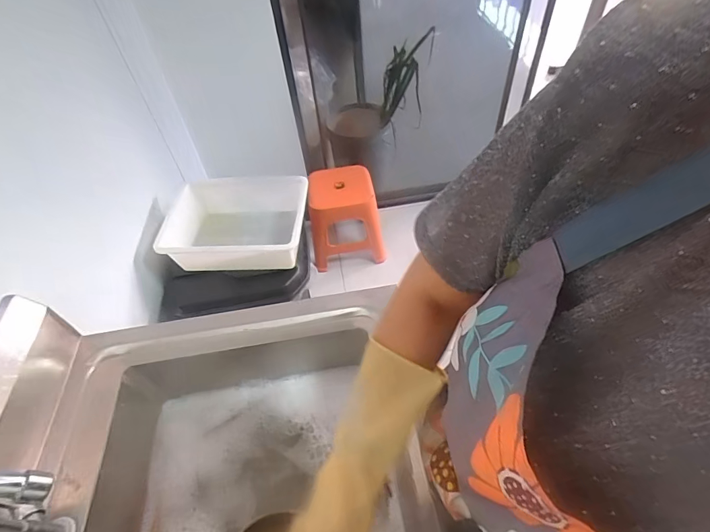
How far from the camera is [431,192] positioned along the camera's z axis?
2.001m

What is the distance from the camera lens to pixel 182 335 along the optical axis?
669 mm

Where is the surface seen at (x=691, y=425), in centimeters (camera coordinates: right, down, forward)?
(11.9, 5.7, 14.0)

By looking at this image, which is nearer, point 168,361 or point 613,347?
point 613,347

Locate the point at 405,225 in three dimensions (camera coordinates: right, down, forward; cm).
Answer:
(22.2, -17.5, 172.4)

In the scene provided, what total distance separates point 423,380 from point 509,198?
0.198m

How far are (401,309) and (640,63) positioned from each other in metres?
0.260

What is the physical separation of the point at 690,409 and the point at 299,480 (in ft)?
2.111

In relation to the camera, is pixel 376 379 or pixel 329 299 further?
pixel 329 299

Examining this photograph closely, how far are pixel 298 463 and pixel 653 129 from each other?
2.248 feet

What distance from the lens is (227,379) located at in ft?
2.409

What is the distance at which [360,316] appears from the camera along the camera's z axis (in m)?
0.675

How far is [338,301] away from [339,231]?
3.145 feet

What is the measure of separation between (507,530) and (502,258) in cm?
16.4

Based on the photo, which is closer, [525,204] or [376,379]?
[525,204]

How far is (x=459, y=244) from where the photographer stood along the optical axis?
308mm

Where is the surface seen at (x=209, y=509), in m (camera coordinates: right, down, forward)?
(-0.238, 0.400, 0.649)

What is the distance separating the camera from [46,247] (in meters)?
1.050

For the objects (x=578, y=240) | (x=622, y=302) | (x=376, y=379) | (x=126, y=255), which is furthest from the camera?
(x=126, y=255)

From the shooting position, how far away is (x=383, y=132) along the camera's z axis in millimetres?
1792

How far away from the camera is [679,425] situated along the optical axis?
0.472 feet

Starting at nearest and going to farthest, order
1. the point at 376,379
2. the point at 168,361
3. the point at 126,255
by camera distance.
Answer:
1. the point at 376,379
2. the point at 168,361
3. the point at 126,255

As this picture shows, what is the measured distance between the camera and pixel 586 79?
0.620ft
